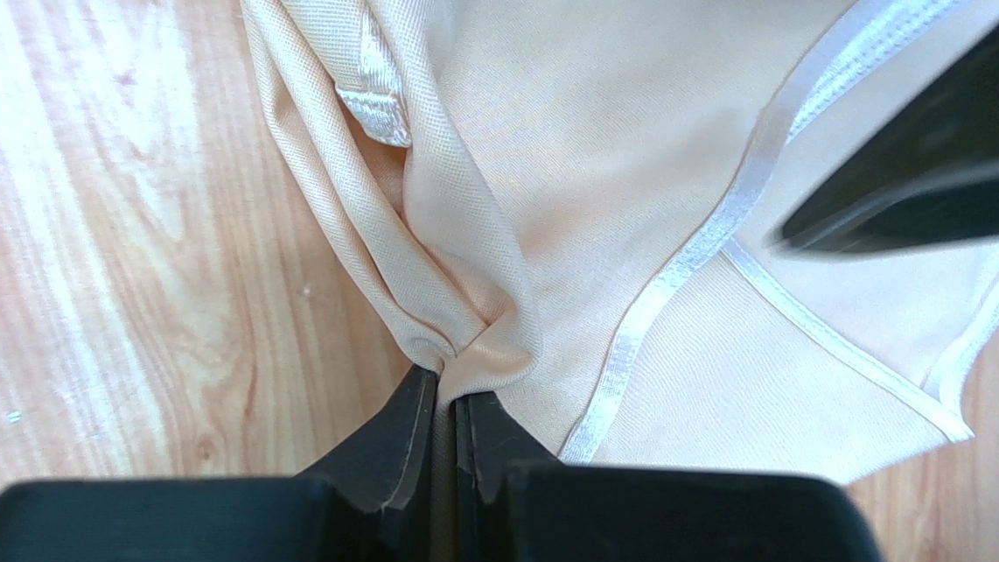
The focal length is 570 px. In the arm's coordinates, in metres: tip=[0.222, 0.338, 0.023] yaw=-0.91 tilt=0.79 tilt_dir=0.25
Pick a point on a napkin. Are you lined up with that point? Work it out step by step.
Napkin: at (626, 172)
Going straight down, the gripper lands at: (428, 369)
Error right in the image ≈ 0.062 m
Error up in the image ≈ 0.054 m
Image right, in the arm's axes = (cos(yaw), sin(yaw)) = (cos(-0.91), sin(-0.91)) = (0.614, -0.790)
Image up, in the arm's axes = (-sin(yaw), cos(yaw)) = (0.790, 0.614)
Move = error right × image right + error up × image up = 0.062 × (0.614, -0.790) + 0.054 × (0.790, 0.614) = (0.081, -0.016) m
New position = tip + move = (0.222, 0.338) + (0.081, -0.016) = (0.303, 0.322) m
Distance to move = √(0.081² + (-0.016)²) = 0.083 m
Lined up (within 0.02 m)? 0.083 ≥ 0.02, so no
